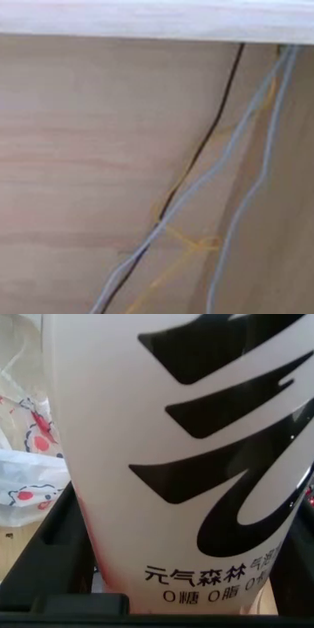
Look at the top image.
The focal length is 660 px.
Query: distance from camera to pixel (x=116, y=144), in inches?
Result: 36.1 in
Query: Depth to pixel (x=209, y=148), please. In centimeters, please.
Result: 92.7 cm
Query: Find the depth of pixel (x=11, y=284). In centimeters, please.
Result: 105.2 cm
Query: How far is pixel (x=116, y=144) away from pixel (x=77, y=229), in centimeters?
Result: 16.4 cm
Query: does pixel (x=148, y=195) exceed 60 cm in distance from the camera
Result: Yes
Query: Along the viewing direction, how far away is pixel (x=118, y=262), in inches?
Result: 41.7 in
